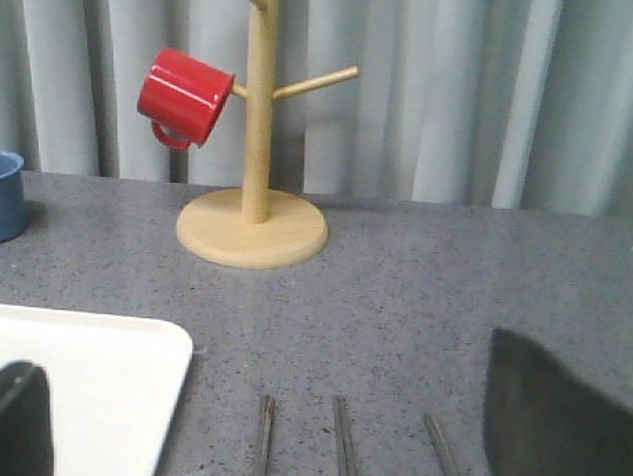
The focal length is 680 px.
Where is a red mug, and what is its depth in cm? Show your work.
Location: (185, 92)
Endpoints: (142, 84), (217, 118)
Span in pixels = √((217 − 142)² + (118 − 84)²) = 82 px
Physical span ≈ 7.2 cm
Depth = focal length × physical span ÷ span in pixels = 680 × 7.2 ÷ 82 = 59.7 cm
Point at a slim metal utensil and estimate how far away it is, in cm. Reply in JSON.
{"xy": [348, 475], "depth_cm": 40.6}
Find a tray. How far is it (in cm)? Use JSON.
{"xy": [115, 368], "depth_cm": 47.9}
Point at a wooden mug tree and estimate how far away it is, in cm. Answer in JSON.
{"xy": [253, 226], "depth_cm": 65.8}
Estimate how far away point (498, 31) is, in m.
0.686
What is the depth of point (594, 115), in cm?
71.5
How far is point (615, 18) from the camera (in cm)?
67.2
